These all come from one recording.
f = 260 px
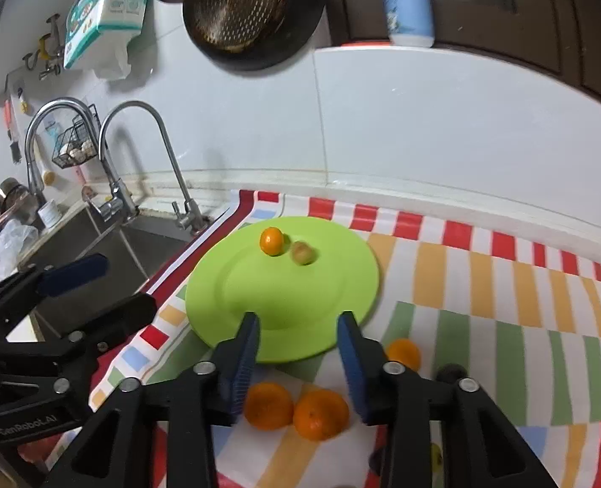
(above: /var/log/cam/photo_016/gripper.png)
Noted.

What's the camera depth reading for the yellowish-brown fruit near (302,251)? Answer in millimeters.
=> 309mm.
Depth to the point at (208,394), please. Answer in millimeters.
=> 66mm.
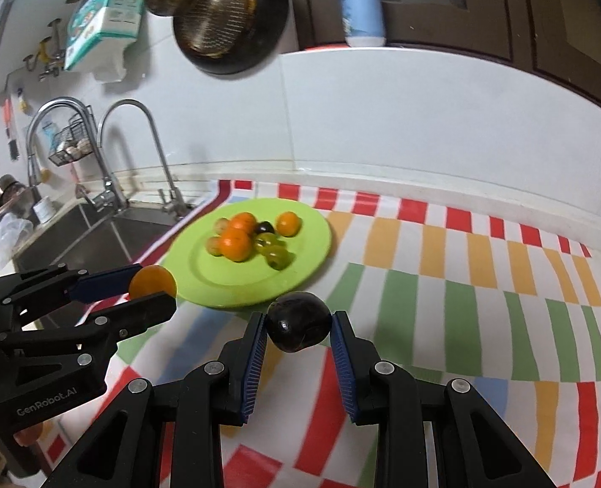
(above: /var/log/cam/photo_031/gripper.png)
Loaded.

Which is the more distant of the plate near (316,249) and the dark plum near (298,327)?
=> The plate.
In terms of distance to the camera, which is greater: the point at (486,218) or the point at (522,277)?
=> The point at (486,218).
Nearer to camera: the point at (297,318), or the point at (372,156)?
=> The point at (297,318).
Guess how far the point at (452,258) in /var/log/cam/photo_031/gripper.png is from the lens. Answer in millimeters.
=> 284mm.
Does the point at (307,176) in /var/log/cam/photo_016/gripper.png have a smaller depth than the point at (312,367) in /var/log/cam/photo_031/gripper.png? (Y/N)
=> N.
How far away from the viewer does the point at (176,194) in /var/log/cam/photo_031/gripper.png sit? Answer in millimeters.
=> 457mm.
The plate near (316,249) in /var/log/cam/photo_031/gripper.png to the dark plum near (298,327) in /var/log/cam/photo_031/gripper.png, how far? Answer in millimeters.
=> 197mm.
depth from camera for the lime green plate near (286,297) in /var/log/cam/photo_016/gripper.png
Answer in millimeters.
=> 276mm.
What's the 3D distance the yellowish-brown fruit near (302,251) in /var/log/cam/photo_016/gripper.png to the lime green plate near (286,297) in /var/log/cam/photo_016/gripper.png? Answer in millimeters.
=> 60mm.
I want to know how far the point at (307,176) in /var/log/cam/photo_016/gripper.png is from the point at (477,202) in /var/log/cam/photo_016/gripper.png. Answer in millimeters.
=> 260mm.
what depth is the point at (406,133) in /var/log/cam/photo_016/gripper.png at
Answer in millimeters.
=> 294mm.
